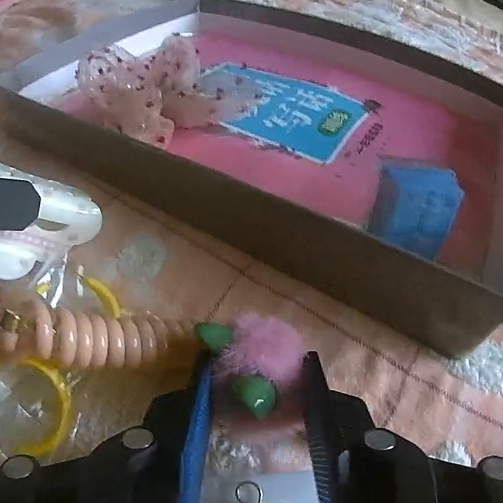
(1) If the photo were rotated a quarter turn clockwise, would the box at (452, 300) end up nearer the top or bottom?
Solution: Bottom
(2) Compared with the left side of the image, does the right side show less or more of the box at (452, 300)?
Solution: More
